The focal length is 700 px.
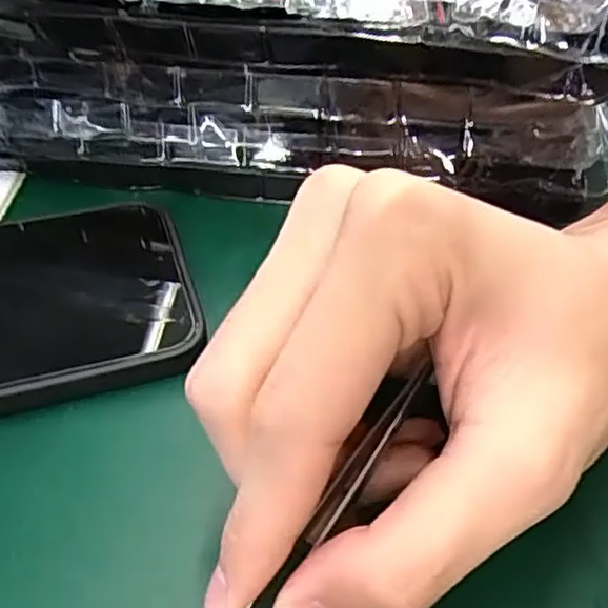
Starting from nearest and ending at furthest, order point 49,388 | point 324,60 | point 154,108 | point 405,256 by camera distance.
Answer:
point 405,256 < point 49,388 < point 324,60 < point 154,108

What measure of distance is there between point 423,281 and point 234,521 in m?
0.064

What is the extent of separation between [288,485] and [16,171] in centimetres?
21.2

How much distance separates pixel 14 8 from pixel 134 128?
0.168ft

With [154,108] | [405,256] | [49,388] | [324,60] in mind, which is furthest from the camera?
[154,108]

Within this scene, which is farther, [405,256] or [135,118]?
[135,118]

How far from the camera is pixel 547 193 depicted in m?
0.272

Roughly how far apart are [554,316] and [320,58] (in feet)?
0.441

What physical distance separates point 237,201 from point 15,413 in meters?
0.119

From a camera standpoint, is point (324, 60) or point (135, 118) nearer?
point (324, 60)

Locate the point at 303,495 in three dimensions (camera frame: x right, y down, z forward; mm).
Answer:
(0, 40, 140)

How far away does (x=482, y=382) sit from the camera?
0.145 m

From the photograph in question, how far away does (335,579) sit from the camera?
138mm

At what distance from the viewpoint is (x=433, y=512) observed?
137 millimetres

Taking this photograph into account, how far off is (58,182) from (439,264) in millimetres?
205

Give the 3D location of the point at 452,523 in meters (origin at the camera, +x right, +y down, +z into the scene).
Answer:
(0.030, 0.045, 0.135)

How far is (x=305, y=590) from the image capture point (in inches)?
5.59

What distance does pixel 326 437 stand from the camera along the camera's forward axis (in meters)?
0.138

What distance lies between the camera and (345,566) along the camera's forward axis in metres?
0.138

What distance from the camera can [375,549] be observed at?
13.7cm

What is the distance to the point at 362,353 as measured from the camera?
138 millimetres

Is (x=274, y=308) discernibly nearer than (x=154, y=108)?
Yes

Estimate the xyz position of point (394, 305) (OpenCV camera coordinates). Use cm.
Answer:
(1.8, 0.1, 13.8)
